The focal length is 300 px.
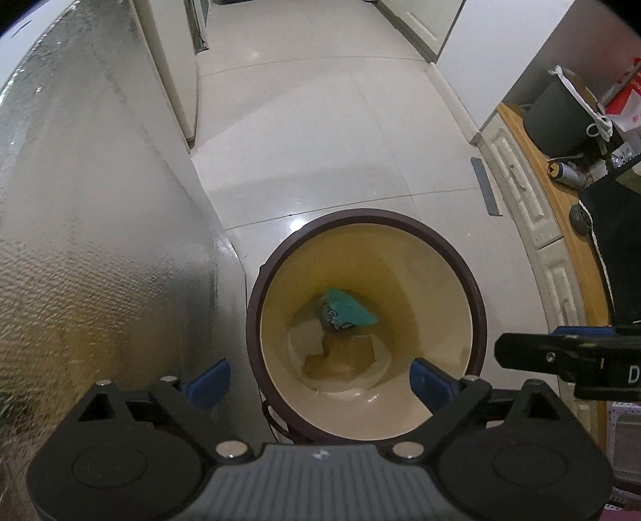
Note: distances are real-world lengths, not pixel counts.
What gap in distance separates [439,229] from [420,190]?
0.146 meters

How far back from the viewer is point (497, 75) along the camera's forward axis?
70.3 centimetres

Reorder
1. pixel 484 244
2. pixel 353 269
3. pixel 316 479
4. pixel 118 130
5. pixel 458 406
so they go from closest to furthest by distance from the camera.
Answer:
pixel 316 479, pixel 458 406, pixel 118 130, pixel 353 269, pixel 484 244

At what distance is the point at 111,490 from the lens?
38mm

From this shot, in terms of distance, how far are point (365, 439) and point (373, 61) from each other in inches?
56.73

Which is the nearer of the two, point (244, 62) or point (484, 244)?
point (484, 244)

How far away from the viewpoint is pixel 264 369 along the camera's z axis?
269 mm

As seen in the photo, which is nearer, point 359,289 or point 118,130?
point 118,130

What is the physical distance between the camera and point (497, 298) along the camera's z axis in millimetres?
852

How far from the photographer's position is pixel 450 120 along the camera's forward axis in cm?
100.3

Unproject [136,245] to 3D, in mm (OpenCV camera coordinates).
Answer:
(-139, -35, 194)

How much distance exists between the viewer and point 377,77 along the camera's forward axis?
1.023 meters

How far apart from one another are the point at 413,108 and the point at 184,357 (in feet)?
3.924

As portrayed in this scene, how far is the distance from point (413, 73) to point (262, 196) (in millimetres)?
956

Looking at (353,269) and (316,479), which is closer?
(316,479)

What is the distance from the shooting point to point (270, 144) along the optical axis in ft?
2.959

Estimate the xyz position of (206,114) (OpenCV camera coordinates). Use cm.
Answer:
(-42.2, -66.0, 91.4)

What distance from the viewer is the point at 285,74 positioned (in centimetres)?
98.7

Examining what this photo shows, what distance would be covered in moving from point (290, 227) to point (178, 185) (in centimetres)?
53.9

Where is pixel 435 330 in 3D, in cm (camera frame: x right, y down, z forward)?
(15.1, 5.0, 37.1)

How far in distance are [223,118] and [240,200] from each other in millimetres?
376

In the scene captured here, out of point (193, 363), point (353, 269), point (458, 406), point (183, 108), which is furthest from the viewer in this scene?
point (183, 108)

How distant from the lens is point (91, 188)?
132 millimetres
